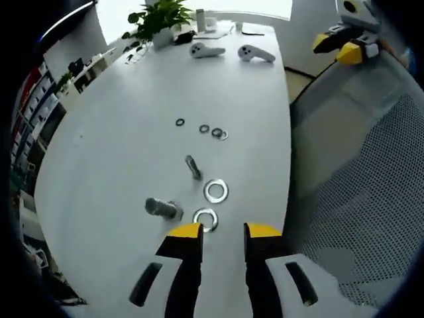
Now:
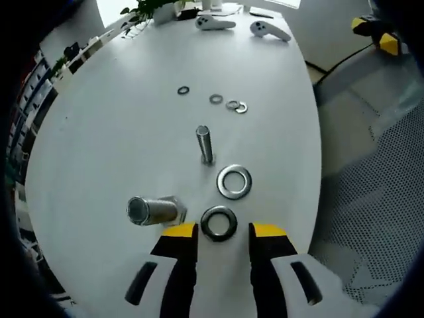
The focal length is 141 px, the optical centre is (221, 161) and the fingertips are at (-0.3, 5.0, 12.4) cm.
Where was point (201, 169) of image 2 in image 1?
[192, 183]
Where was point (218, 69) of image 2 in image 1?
[207, 100]
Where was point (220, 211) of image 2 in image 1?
[206, 212]
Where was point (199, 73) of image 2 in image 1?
[192, 104]
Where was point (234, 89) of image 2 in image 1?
[219, 118]
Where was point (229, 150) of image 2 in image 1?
[213, 168]
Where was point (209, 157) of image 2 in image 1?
[196, 174]
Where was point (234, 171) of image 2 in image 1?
[216, 184]
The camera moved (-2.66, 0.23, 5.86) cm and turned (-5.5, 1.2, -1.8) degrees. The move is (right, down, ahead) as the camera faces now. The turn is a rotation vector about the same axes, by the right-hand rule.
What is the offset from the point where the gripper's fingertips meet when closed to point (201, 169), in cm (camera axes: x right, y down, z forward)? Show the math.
Same point in image 1: (192, 183)
Lens distortion: small
Corrected for the turn = (192, 183) rotated by (5.5, -1.2, 1.8) degrees = (189, 168)
Disparity in x = 189 - 201 = -12 px
Pixels from centre = 189 - 221 = -32 px
Depth = (focal length * move right - pixels from centre * move ahead) / disparity = (141 * (-2.66) - (-32) * 5.86) / (-12) = (-375.06 - (-187.52)) / (-12) = -187.54 / (-12) = 15.6 cm
Right of the camera = (x - centre x) * depth / focal length = (201 - 221) * 15.6 / 141 = -2.2 cm
Down from the camera = (y - centre y) * depth / focal length = (169 - 161) * 15.6 / 141 = 0.9 cm
From the fingertips = (right, down, depth) - fingertips = (-2.2, 0.9, 15.6) - (-0.3, 5.0, 12.4) = (-1.9, -4.1, 3.2) cm
Would the fingertips close on that exact spot? no
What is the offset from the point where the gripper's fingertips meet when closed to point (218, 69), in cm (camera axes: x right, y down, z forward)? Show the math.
Same point in image 1: (207, 100)
Lens distortion: too large to triangulate
Depth ~ 21.3 cm
Right of the camera ~ -0.4 cm
Down from the camera ~ -16.3 cm
From the fingertips = (right, down, depth) - fingertips = (-0.4, -16.3, 21.3) - (-0.3, 5.0, 12.4) = (-0.1, -21.3, 8.9) cm
Would the fingertips close on that exact spot? no
